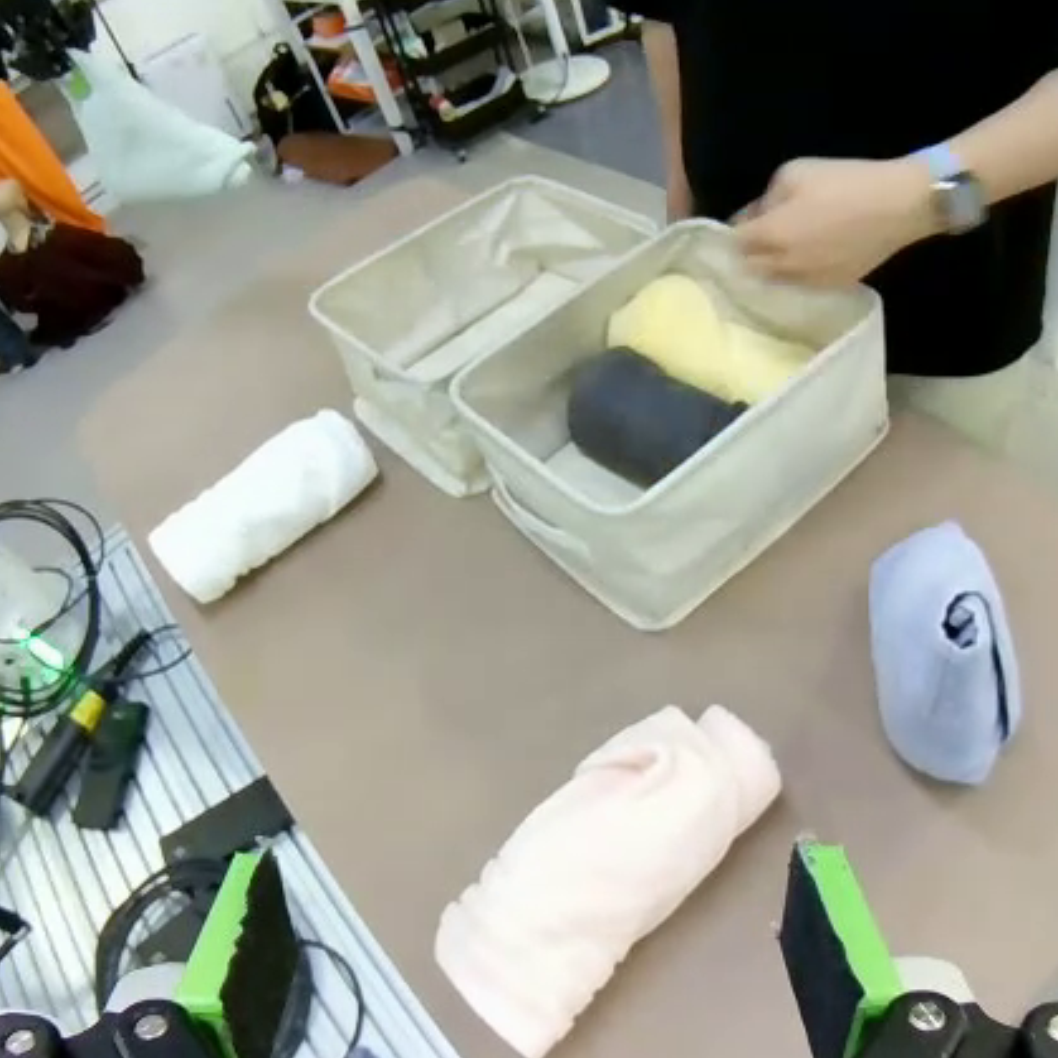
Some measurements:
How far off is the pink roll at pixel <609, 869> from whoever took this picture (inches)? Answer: ~19.7 in
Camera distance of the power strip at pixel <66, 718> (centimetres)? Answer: ~94.0 cm
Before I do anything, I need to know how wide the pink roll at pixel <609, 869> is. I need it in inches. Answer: ~4.0 in
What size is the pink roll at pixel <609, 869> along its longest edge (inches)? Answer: ~9.2 in
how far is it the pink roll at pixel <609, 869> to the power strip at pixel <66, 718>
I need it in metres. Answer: ~0.728 m
